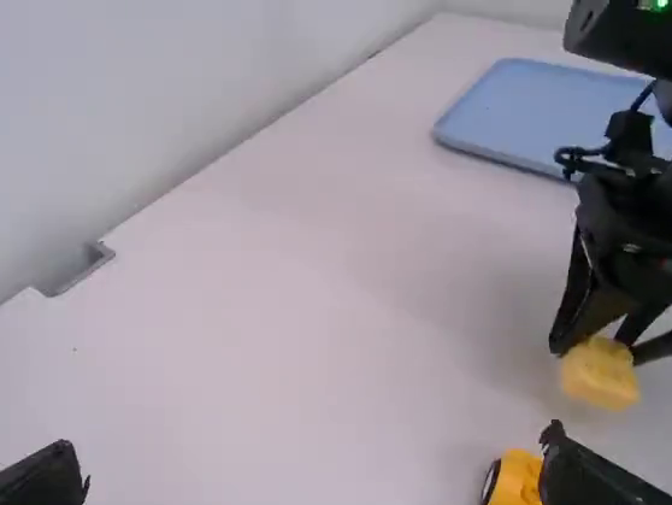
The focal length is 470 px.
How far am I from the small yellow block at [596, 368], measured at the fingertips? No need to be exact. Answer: about 238mm
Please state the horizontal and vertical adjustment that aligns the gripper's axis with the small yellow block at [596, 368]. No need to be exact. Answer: 164mm to the right / 83mm down
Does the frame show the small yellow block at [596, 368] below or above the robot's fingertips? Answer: above
